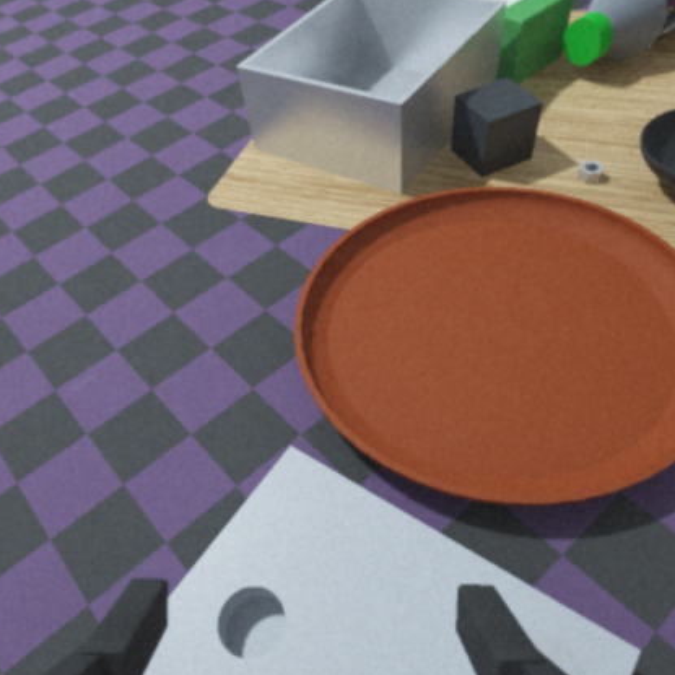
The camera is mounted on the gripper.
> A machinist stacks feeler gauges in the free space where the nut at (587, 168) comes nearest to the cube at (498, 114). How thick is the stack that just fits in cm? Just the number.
3
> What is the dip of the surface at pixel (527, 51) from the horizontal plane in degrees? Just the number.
90
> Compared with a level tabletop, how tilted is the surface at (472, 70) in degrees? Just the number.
90
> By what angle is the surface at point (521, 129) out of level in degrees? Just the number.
90
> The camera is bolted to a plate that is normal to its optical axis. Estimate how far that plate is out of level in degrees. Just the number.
41
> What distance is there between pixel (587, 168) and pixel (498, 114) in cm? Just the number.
7
